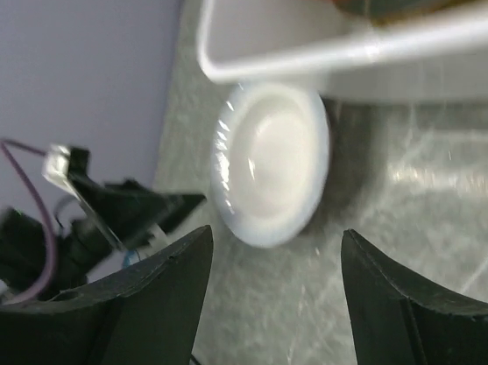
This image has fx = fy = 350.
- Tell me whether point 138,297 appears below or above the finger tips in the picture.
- below
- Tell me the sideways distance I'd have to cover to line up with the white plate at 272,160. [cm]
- left 1.5 cm
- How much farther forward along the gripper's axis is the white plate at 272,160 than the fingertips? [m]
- roughly 0.227 m
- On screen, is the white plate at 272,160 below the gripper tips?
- no
